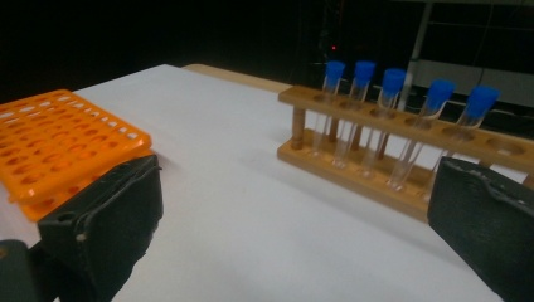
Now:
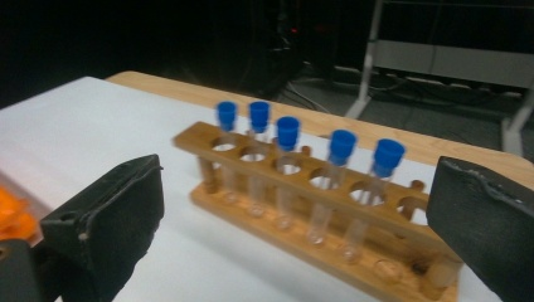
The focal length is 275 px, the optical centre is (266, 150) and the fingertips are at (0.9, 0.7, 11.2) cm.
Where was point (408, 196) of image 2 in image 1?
[494, 138]
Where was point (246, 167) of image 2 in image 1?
[347, 114]
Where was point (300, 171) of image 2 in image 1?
[395, 119]
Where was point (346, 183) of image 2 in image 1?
[438, 127]
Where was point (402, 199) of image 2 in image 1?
[489, 139]
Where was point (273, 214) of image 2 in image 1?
[356, 167]
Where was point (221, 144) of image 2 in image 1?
[321, 99]
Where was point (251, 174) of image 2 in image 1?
[352, 120]
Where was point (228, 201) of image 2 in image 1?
[313, 156]
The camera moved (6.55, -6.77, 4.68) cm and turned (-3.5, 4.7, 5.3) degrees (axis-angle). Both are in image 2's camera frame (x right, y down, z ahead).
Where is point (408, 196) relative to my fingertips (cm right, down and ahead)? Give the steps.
Same point in image 1: (494, 138)
Lens distortion: small
With the camera's turn undone = (494, 138) rotated by (3.5, -4.7, -5.3) degrees = (457, 103)
Shift in y = 103 - 196 = -93 px
Pixels from centre = 103 - 150 = -47 px
Depth = (focal length * move down - pixels from centre * move ahead) / shift = (275 * (-6.77) - (-47) * 4.68) / (-93) = (-1861.75 - (-219.96)) / (-93) = -1641.79 / (-93) = 17.7 cm
Right of the camera = (x - centre x) * depth / focal length = (408 - 266) * 17.7 / 275 = 9.1 cm
Down from the camera = (y - centre y) * depth / focal length = (196 - 150) * 17.7 / 275 = 3.0 cm
Offset = (right, down, depth) - fingertips = (9.1, 3.0, 17.7) - (0.9, 0.7, 11.2) = (8.2, 2.3, 6.5) cm
Between the fingers? no
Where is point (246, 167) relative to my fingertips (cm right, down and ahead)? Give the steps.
Same point in image 1: (347, 114)
Lens distortion: small
With the camera's turn undone = (347, 114) rotated by (3.5, -4.7, -5.3) degrees = (319, 91)
Shift in y = 91 - 167 = -76 px
Pixels from centre = 91 - 150 = -59 px
Depth = (focal length * move down - pixels from centre * move ahead) / shift = (275 * (-6.77) - (-59) * 4.68) / (-76) = (-1861.75 - (-276.12)) / (-76) = -1585.63 / (-76) = 20.9 cm
Right of the camera = (x - centre x) * depth / focal length = (246 - 266) * 20.9 / 275 = -1.5 cm
Down from the camera = (y - centre y) * depth / focal length = (167 - 150) * 20.9 / 275 = 1.3 cm
Offset = (right, down, depth) - fingertips = (-1.5, 1.3, 20.9) - (0.9, 0.7, 11.2) = (-2.4, 0.6, 9.7) cm
Between the fingers? no
